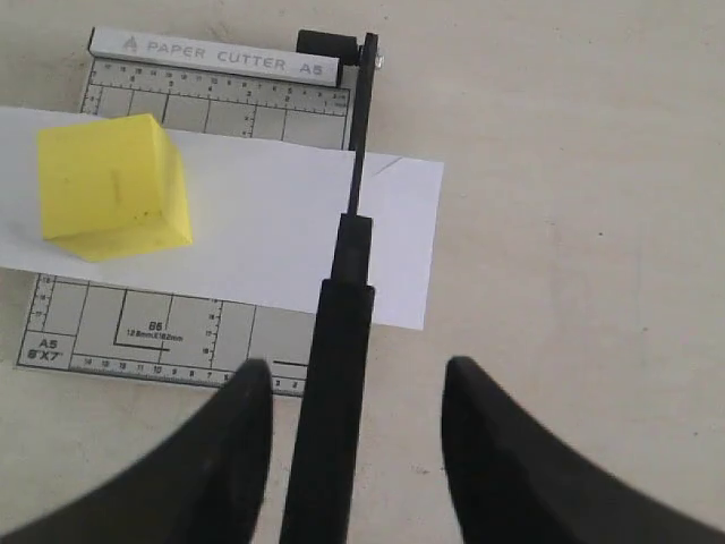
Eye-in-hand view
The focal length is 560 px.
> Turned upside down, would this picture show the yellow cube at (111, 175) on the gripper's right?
Yes.
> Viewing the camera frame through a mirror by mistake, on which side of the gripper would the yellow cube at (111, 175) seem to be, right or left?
Right.
